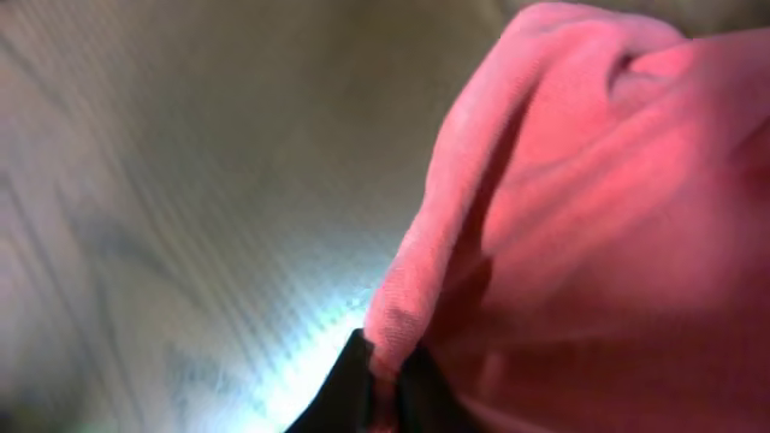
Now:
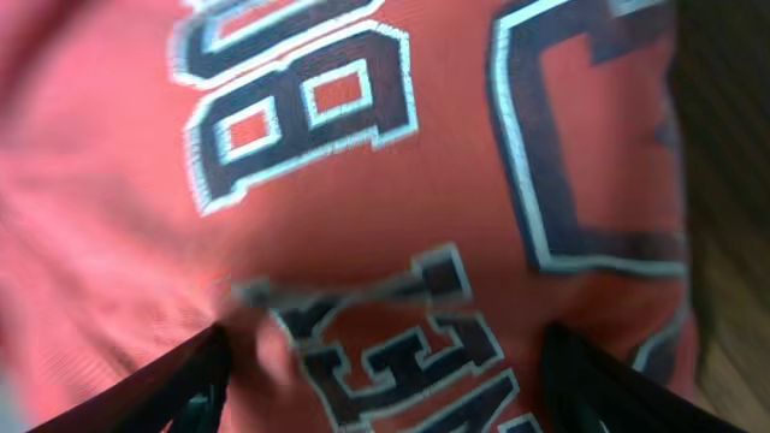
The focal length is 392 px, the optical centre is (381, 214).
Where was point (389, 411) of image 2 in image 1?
out of view
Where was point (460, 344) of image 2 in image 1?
out of view
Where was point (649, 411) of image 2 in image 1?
on the gripper
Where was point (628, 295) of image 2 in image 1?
out of view
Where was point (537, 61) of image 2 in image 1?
out of view
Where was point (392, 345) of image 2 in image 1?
out of view
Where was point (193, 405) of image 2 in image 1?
on the gripper
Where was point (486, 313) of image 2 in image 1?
out of view
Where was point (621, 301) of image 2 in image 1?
out of view
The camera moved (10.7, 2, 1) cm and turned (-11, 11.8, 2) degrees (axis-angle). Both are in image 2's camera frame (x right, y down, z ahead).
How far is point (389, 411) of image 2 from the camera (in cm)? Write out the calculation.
Match in image 1: out of view, so can't triangulate
Estimated depth ≈ 10.1 cm
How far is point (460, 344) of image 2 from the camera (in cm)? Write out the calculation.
Match in image 1: out of view, so can't triangulate
Estimated depth ≈ 9.8 cm
